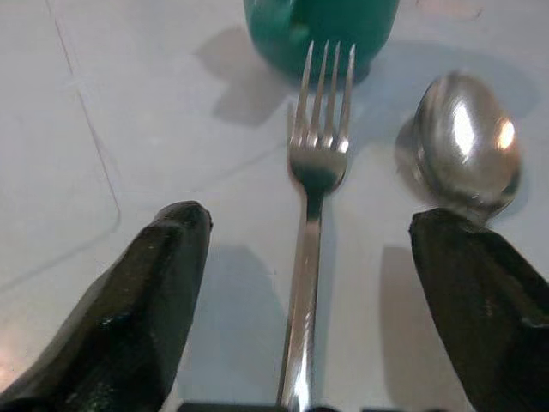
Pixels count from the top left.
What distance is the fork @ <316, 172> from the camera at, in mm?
approx. 136 mm
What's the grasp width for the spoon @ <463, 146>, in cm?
approx. 3.8 cm
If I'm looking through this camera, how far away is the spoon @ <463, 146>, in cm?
approx. 12.5 cm
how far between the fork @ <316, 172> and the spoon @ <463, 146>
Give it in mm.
approx. 54 mm
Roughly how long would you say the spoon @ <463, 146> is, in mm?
approx. 55 mm
